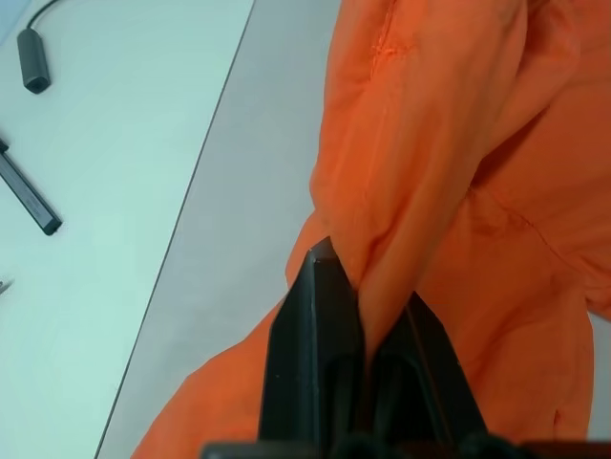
What depth does the camera see pixel (343, 263) at? (in inches) Answer in a sentence. The camera sees pixel (343, 263) at a depth of 2.7 inches.
For my depth test, please say which of pixel (204, 224) and pixel (405, 233) is the farther object. Answer in a sentence. Between pixel (204, 224) and pixel (405, 233), the more distant from the lens is pixel (204, 224).
Need depth of pixel (375, 404) from the camera. (in inches) Answer in a sentence. The image puts pixel (375, 404) at a depth of 2.5 inches.
Estimate how far from the lens pixel (67, 266) is. (in inches) Answer in a sentence. The distance between the lens and pixel (67, 266) is 11.6 inches.
Work out how far pixel (141, 257) is from pixel (67, 266). (in inches) Answer in a sentence. The 3D distance between pixel (141, 257) and pixel (67, 266) comes to 2.8 inches.
Let me know how far beyond pixel (141, 257) pixel (30, 179) sits along the viewing direction. (in inches) Answer in a sentence. From the camera, pixel (30, 179) is more distant than pixel (141, 257) by 3.3 inches.
